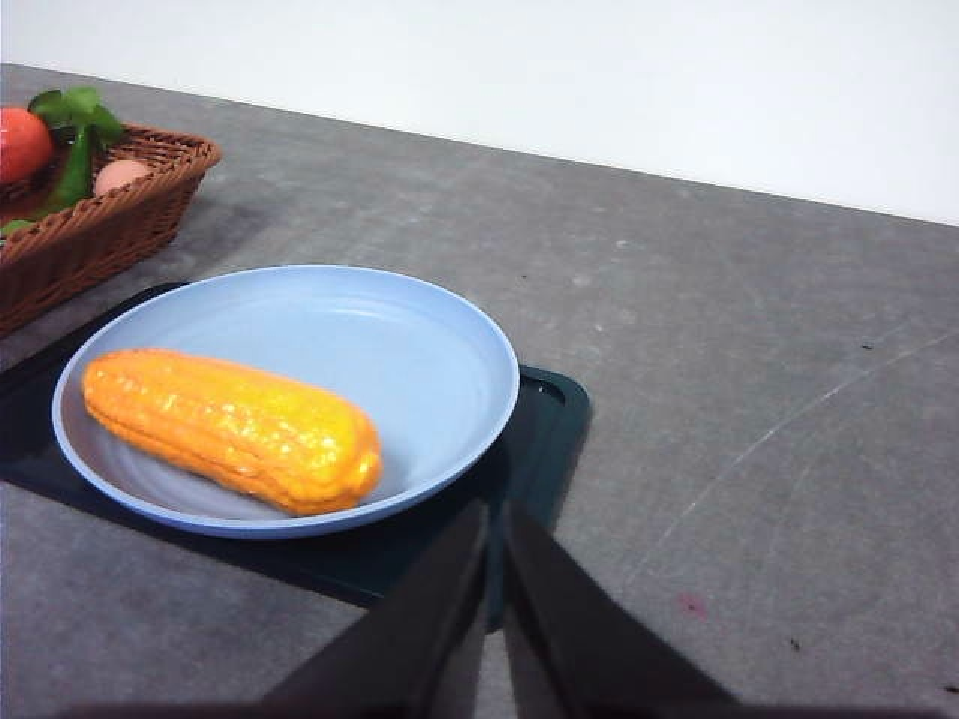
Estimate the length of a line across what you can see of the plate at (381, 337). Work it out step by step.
Actual size ≈ 18.7 cm
Edges: (55, 427), (519, 376)
Size in the image = √((519 - 55)² + (427 - 376)²) = 467 px
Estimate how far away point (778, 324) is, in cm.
44.4
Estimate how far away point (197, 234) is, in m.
0.489
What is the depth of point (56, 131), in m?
0.463
